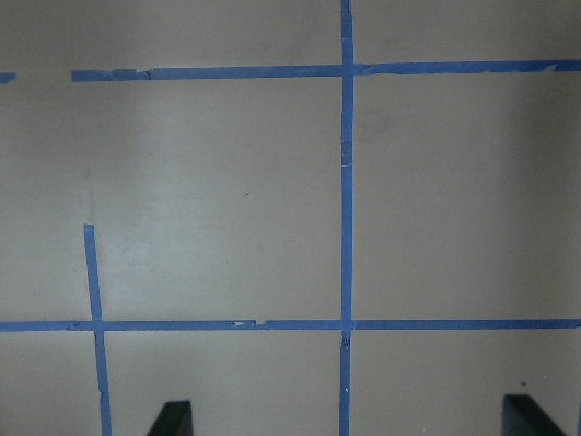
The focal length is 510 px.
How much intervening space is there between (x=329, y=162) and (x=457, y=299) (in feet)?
0.591

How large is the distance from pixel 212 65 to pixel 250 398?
325mm

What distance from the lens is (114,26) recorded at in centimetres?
46.0

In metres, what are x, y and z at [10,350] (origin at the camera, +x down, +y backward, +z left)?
(0.134, -0.521, 0.284)

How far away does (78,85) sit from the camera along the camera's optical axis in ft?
1.546

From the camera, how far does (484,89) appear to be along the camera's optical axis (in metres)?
0.450

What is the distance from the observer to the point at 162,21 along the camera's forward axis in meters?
0.457

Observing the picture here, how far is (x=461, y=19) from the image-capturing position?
0.441 meters

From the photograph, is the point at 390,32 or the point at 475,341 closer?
the point at 390,32

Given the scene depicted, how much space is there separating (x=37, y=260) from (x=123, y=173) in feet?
0.405

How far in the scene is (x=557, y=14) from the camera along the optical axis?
1.427ft

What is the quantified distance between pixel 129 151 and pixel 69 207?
81mm

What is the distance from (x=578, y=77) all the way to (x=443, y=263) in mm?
203

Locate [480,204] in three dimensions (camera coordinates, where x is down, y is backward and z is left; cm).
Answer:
(-1.3, -46.7, -17.7)

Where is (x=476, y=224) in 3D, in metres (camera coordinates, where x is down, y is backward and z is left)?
(0.006, -0.470, -0.174)

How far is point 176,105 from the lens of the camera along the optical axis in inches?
18.47

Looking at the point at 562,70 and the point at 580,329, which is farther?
the point at 580,329

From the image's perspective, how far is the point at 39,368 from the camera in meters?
0.523

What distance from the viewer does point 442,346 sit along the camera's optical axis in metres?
0.492

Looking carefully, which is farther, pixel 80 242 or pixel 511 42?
pixel 80 242

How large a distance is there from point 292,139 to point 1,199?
0.284 metres
